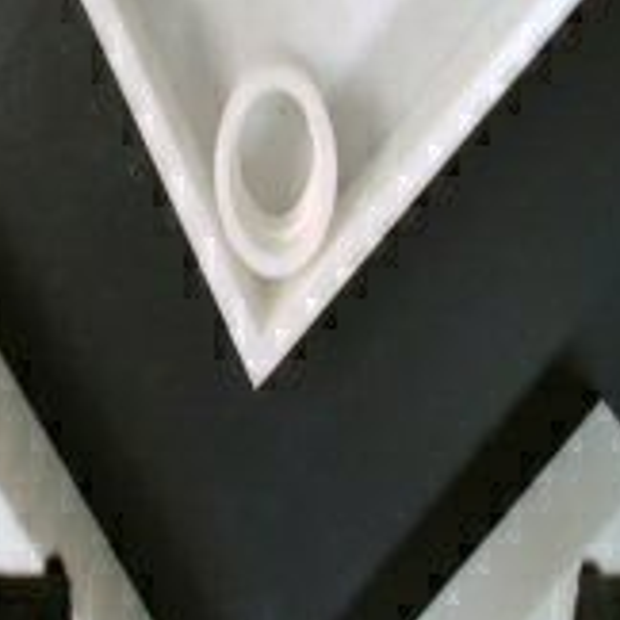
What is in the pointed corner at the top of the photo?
It is a white, oval-looking ring.
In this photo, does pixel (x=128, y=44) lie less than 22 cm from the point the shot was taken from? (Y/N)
Y
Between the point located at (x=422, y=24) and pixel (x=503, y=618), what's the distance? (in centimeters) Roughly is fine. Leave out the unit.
11
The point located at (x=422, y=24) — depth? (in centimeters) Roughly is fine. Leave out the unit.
18
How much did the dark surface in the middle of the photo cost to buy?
The photo can't tell us what it cost.
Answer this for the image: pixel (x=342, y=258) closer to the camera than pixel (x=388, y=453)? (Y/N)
Y
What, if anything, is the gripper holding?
The gripper doesn't appear to be holding anything.
